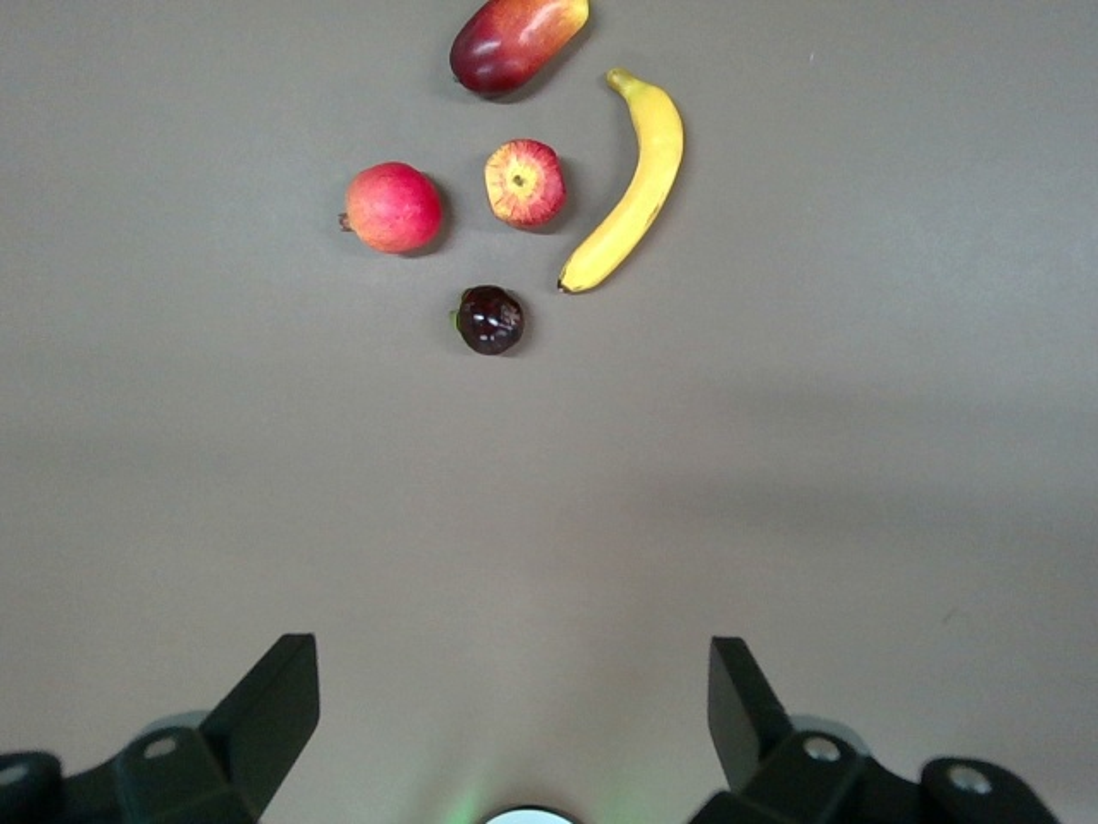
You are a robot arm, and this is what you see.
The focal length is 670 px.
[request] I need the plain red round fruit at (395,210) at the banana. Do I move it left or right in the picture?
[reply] right
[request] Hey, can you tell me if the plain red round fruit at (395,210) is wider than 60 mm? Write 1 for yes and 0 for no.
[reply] 1
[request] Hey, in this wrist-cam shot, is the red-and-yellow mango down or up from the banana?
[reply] up
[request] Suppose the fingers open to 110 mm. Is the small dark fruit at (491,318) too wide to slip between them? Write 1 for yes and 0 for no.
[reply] 0
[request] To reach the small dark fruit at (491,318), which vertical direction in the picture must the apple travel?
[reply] down
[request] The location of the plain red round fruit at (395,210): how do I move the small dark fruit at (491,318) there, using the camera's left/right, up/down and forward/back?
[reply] left: 77 mm / up: 86 mm / back: 25 mm
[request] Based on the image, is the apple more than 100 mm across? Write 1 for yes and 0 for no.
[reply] 0
